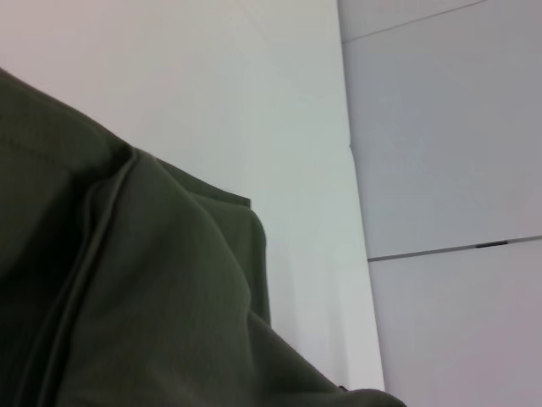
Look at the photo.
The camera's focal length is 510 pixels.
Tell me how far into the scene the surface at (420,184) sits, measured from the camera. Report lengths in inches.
about 30.9 in
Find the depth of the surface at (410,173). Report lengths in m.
about 0.794 m
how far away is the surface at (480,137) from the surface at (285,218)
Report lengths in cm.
about 42.3 cm
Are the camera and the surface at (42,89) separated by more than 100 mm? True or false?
true
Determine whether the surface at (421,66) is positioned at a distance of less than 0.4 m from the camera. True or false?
false
